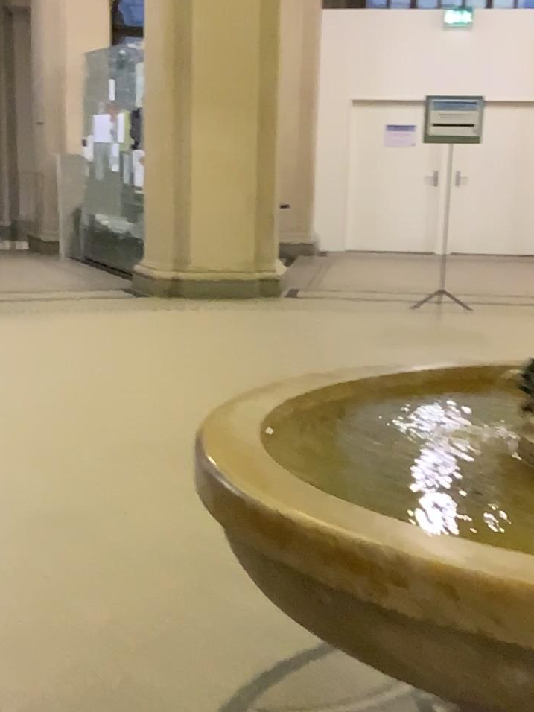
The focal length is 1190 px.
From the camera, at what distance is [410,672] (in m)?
1.85

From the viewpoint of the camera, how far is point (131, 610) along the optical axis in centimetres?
353

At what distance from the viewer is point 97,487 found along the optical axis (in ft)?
15.3

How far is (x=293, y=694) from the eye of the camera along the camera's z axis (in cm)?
301

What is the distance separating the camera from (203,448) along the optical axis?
2.31 metres

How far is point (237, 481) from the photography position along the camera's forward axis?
2079 millimetres

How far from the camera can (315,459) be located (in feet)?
8.36

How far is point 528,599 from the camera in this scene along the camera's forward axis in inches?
63.7

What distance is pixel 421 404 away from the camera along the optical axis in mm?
3082
